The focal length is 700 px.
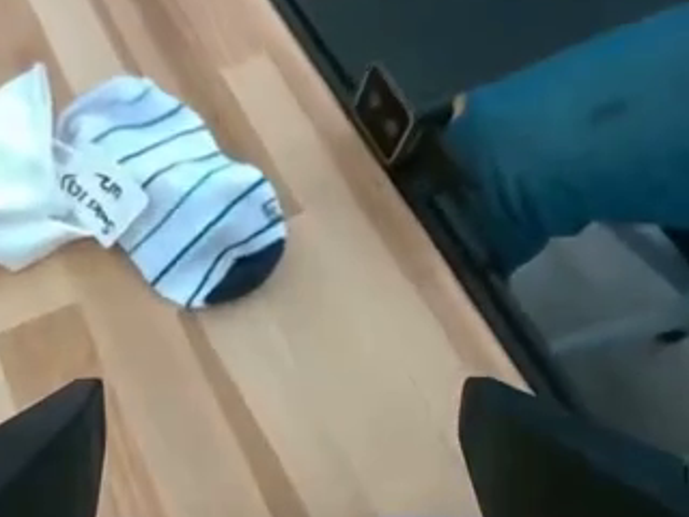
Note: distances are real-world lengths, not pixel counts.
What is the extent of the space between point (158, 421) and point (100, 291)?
7.4 cm

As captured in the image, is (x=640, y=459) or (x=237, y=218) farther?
(x=237, y=218)

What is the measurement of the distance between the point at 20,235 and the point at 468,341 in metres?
0.232

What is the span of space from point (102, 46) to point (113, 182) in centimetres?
12.1

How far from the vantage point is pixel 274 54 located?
0.433m

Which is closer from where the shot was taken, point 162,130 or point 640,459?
point 640,459

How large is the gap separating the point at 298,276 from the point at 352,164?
0.257 feet

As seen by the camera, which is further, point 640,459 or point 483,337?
point 483,337

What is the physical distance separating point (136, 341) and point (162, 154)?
99 millimetres

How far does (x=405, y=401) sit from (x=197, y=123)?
18.1cm

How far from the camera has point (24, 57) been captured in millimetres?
400

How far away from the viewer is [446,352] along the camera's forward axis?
362 mm

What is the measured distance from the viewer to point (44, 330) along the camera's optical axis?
32.5 cm

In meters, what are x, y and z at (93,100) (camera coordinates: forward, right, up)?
(0.360, -0.134, 0.085)

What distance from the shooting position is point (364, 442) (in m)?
0.332

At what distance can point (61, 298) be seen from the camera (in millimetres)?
335

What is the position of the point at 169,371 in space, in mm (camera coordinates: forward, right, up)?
(329, -85, -55)

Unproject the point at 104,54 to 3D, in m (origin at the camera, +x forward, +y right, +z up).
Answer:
(0.411, -0.146, 0.124)

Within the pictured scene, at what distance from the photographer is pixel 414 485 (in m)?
0.327

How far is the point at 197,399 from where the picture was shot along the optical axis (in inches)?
12.80

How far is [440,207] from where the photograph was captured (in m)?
0.395
